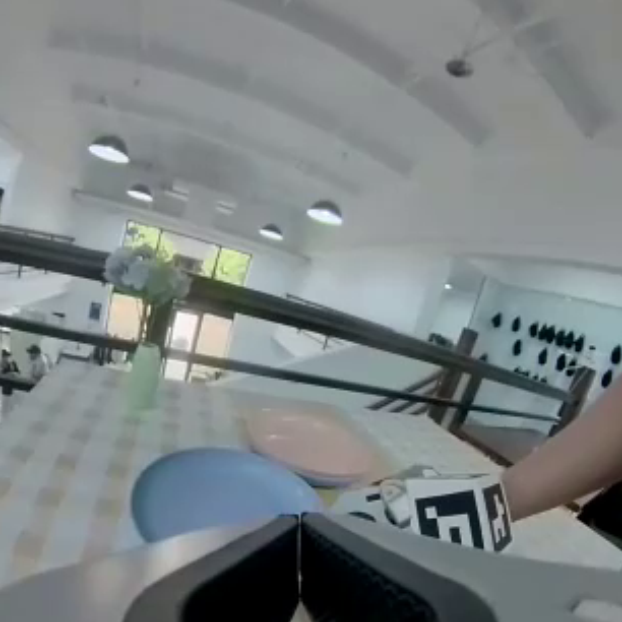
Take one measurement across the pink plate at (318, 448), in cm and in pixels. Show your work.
Real size: about 26.1 cm
Edge pixels: (254, 411), (365, 475)
Size in pixels = sqrt((365 - 254)^2 + (475 - 411)^2) = 128 px
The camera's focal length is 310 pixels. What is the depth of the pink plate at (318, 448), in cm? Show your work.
Distance from the camera = focal length * real size / size in pixels = 310 * 26.1 / 128 = 63.2 cm
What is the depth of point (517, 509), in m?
0.249
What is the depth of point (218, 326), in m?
4.854
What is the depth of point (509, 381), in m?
1.452
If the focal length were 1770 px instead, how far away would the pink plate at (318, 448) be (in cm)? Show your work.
Distance from the camera = focal length * real size / size in pixels = 1770 * 26.1 / 128 = 360.9 cm
